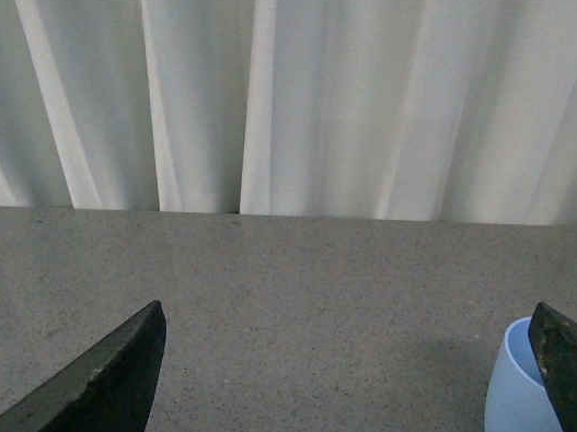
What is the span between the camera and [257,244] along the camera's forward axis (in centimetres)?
60.0

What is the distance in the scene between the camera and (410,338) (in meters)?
0.45

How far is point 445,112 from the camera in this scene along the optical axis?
0.56 m

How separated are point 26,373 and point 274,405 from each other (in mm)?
232

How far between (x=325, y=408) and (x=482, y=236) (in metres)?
0.38

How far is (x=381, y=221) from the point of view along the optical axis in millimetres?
658

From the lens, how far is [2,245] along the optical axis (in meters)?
0.59

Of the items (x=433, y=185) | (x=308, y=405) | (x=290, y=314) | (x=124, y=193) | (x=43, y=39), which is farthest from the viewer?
(x=124, y=193)

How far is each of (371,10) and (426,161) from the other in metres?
0.21

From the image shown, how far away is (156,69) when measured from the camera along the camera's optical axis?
528mm

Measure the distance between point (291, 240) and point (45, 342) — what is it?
0.32m

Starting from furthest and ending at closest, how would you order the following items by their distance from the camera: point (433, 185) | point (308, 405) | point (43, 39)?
point (433, 185) → point (43, 39) → point (308, 405)

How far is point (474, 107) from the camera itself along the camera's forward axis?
576 mm

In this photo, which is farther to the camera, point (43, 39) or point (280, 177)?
point (280, 177)

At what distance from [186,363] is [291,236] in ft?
0.83

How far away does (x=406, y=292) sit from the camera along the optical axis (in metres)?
0.51

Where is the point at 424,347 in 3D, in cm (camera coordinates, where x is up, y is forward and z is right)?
(-13.3, 43.5, 13.8)

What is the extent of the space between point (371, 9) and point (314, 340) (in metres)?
0.38

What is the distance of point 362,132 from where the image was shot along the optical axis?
59.8 cm

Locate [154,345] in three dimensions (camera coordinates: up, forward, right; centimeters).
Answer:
(-2.8, 9.3, -2.8)

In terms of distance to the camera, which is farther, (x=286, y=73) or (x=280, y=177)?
(x=280, y=177)

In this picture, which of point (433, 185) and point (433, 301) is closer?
point (433, 301)

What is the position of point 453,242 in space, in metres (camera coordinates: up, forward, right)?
(-0.037, 0.609, 0.234)
